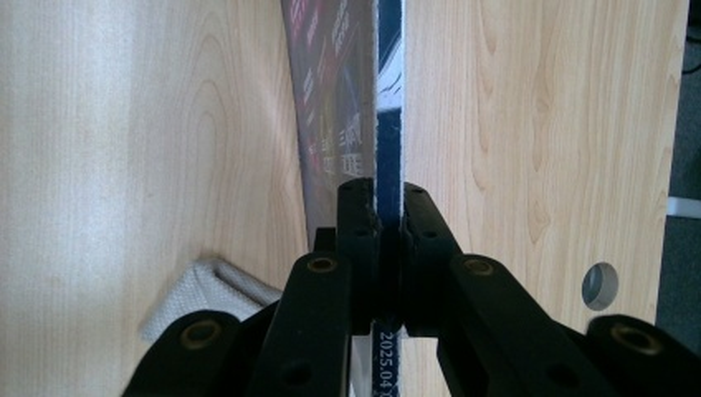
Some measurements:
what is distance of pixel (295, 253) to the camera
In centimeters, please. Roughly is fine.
About 27 centimeters
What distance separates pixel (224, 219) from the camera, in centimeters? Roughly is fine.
About 25 centimeters
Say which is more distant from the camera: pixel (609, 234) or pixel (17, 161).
Pixel (609, 234)
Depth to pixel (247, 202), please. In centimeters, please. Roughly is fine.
About 25 centimeters
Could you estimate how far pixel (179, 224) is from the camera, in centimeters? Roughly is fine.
About 24 centimeters
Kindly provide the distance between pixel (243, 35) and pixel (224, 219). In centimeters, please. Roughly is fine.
About 13 centimeters
